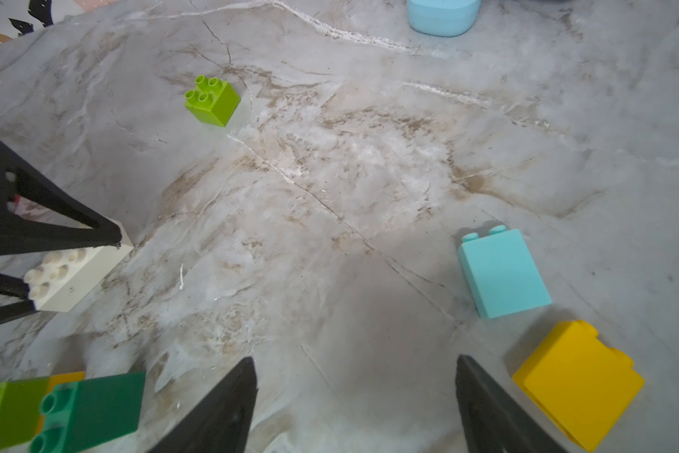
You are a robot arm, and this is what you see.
Question: From the wrist camera view, is the light blue brick at (505, 273) on the gripper's left side?
Answer: No.

Question: From the fingertips, how far forward (along the gripper axis) is the light blue brick at (505, 273) (cm)? Answer in a sentence.
Answer: It's 4.7 cm.

Question: Give the along-axis distance from the fingertip plane to the yellow brick at (578, 382). Use cm. Tell me briefly.
Answer: Close to 1.1 cm.

Question: How far do I need to slide sideways to line up with the yellow brick at (578, 382) (cm)? Tell me briefly.
Answer: About 9.8 cm right, I think.

